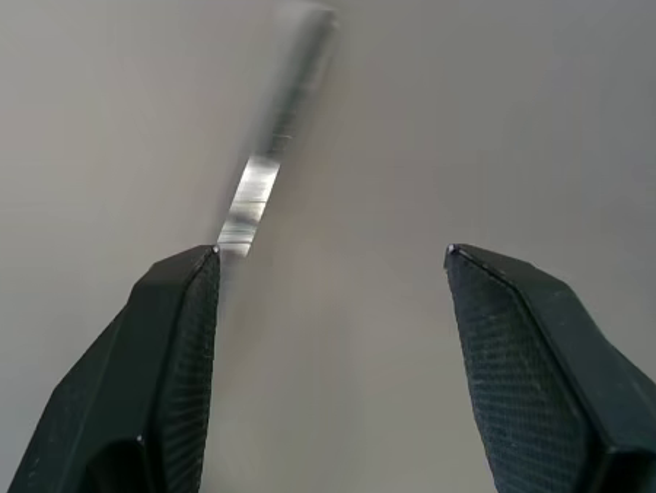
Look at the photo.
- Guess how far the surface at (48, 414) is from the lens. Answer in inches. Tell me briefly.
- Roughly 2.5 inches from the viewpoint.
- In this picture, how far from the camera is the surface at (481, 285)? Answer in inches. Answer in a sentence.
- I'd estimate 3.5 inches.
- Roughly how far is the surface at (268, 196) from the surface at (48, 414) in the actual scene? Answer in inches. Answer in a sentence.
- It's about 3.1 inches.
